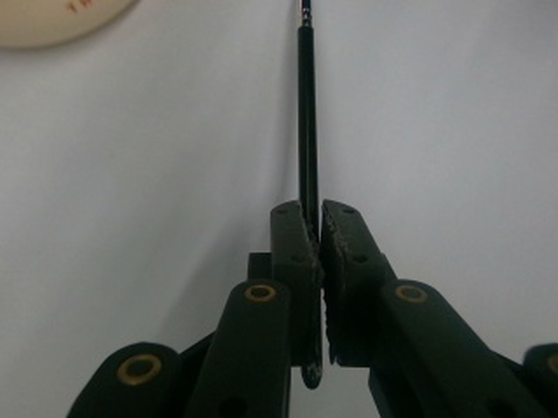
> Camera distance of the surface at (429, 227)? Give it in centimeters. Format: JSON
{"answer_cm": 13.2}
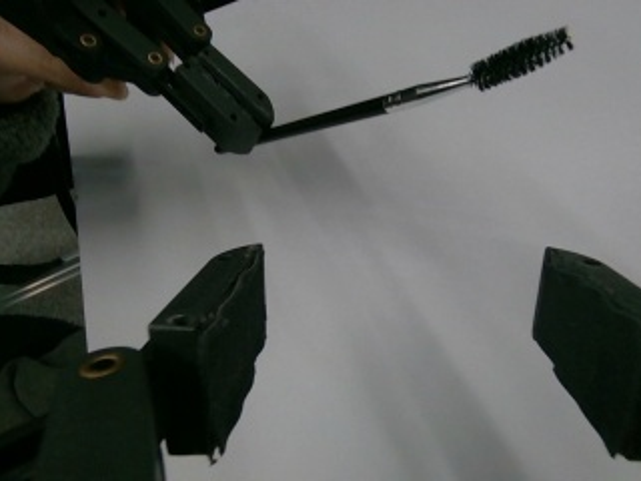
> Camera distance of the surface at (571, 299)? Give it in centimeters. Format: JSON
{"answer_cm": 8.1}
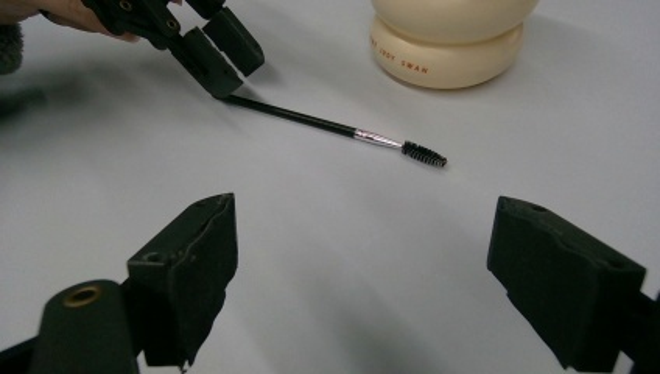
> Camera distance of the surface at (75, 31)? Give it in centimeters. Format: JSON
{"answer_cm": 34.2}
